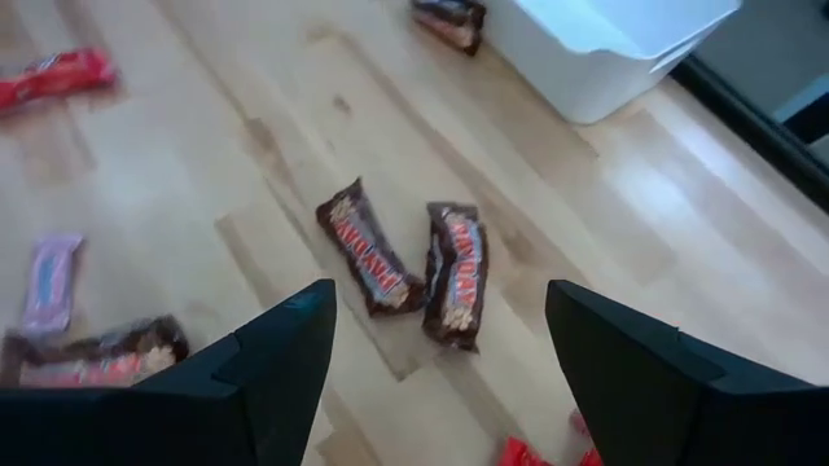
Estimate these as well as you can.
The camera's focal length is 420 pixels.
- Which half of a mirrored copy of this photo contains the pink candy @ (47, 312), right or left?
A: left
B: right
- B: right
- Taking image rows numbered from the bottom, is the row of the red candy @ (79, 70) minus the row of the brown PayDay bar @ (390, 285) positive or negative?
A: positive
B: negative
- A: positive
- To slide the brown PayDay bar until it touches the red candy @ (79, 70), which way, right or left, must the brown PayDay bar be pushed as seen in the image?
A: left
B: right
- A: left
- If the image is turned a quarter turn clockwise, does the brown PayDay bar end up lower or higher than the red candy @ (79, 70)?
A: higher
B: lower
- B: lower
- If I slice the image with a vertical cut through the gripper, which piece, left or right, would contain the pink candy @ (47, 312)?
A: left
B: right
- A: left
